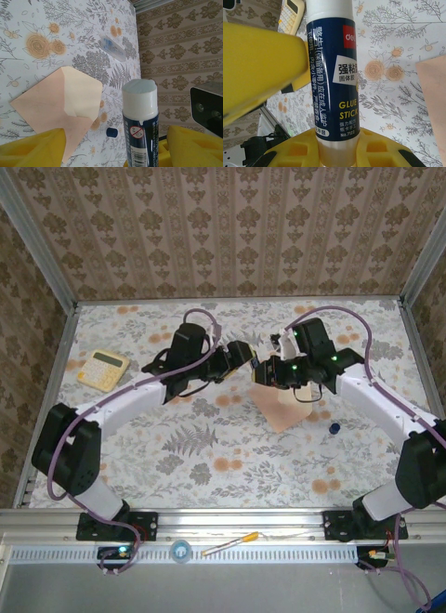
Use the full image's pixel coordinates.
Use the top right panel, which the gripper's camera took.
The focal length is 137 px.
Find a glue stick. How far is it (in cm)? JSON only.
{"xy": [331, 80], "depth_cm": 6.1}
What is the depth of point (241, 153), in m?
0.387
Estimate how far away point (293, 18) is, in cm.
45.2
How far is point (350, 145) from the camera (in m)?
0.069
